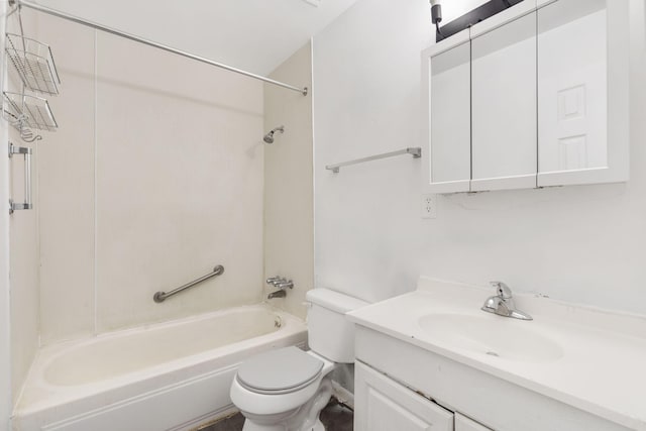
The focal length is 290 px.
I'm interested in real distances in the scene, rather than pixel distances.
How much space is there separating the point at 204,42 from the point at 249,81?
1.57 feet

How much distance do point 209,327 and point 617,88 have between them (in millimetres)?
2496

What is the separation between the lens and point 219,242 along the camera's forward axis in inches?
93.4

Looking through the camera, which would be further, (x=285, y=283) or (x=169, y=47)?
(x=285, y=283)

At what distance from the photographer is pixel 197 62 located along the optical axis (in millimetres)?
2260

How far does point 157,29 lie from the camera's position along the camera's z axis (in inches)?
75.7

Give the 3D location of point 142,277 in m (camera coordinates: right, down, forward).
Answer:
(-1.26, 0.43, 2.05)

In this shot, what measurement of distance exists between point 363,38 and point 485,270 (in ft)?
4.60

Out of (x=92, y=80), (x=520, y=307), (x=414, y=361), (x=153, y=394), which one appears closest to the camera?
(x=414, y=361)

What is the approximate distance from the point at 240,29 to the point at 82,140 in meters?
1.23

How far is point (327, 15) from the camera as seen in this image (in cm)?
184

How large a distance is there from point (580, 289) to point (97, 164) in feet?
8.30

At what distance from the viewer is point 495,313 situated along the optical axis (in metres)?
1.05

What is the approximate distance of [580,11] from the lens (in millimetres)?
923

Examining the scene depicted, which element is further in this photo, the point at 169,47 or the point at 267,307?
the point at 267,307

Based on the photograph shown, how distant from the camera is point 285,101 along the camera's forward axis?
2.33 meters

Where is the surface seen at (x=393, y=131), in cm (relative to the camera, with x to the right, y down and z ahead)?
(36, -44, 152)

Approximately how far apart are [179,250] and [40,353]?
906 mm

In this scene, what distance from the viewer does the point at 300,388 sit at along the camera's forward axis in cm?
127

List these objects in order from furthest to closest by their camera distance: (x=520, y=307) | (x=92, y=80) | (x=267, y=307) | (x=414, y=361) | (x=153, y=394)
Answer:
1. (x=267, y=307)
2. (x=92, y=80)
3. (x=153, y=394)
4. (x=520, y=307)
5. (x=414, y=361)

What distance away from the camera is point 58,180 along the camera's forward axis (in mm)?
1759

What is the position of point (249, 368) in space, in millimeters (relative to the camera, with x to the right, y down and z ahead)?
(-341, 714, 1365)

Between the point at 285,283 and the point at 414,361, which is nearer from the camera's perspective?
the point at 414,361
